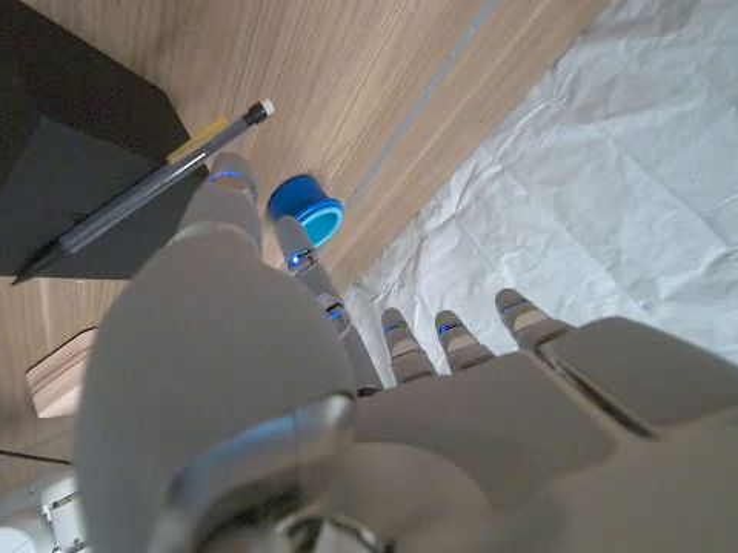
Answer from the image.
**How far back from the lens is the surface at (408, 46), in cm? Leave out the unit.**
33

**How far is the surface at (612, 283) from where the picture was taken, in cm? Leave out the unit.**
56

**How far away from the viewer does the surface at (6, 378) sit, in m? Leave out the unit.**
0.32

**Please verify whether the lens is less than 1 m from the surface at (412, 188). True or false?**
true

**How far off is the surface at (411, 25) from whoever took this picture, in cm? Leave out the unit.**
31

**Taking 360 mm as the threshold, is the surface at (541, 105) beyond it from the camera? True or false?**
true

